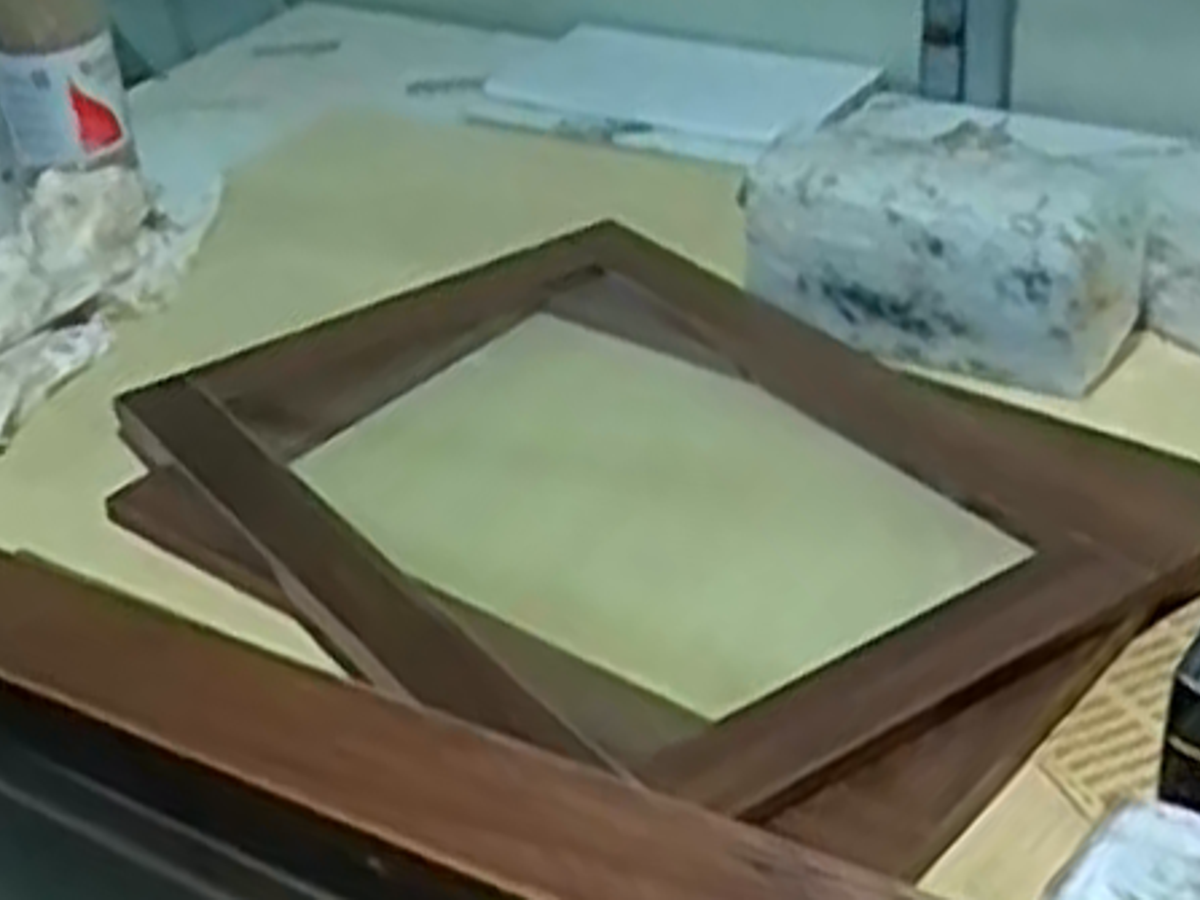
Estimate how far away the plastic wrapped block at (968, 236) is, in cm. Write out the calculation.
Edges: (740, 200), (1143, 284)
Real span ≈ 23.7 cm
Span in pixels = sqrt((1143 - 740)^2 + (284 - 200)^2) = 412 px
Focal length ≈ 1810 px
Distance = focal length * real span / span in pixels = 1810 * 23.7 / 412 = 104.1 cm
